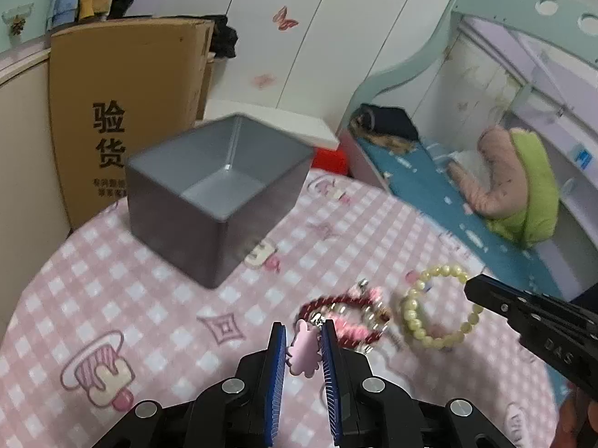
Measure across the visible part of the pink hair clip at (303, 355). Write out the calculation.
Physical span: about 2.5 cm
Endpoints: (296, 375), (314, 326)
Span in the image = sqrt((314 - 296)^2 + (375 - 326)^2) = 52 px
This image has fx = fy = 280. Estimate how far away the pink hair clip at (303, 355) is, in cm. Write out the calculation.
Distance = focal length * physical span / span in the image = 280 * 2.5 / 52 = 13.5 cm
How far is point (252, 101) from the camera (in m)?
1.28
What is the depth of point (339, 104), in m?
1.36
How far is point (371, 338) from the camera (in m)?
0.21
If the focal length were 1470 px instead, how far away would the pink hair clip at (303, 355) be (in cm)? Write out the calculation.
Distance = focal length * physical span / span in the image = 1470 * 2.5 / 52 = 70.7 cm
